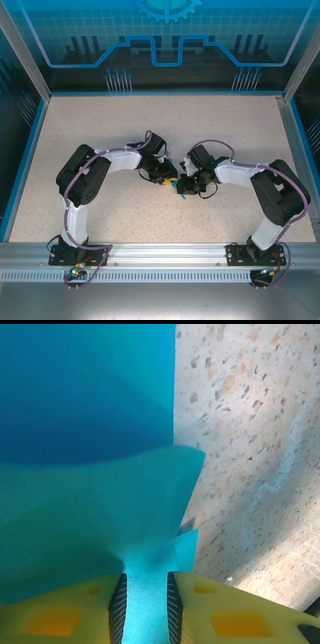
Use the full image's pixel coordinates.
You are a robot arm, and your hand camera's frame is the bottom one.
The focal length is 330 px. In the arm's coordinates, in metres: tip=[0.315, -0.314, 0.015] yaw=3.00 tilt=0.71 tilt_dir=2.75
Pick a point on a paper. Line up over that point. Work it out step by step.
Paper: pixel (21, 386)
Where the gripper would land: (134, 573)
Gap right in the picture ≈ -0.019 m
Gap up in the picture ≈ 0.063 m
Picture right, in the arm's axes = (cos(yaw), sin(yaw)) = (cos(3.00), sin(3.00)) = (-0.990, 0.141)
Picture up, in the arm's axes = (-sin(yaw), cos(yaw)) = (-0.141, -0.990)
Move = gap right * picture right + gap up * picture up = -0.019 * (-0.990, 0.141) + 0.063 * (-0.141, -0.990) = (0.010, -0.065) m
Goal = tip + move = (0.315, -0.314) + (0.010, -0.065) = (0.325, -0.379) m
Distance to move = sqrt(0.010^2 + (-0.065)^2) = 0.066 m
Lined up already (within 0.02 m)? 0.066 >= 0.02, so no
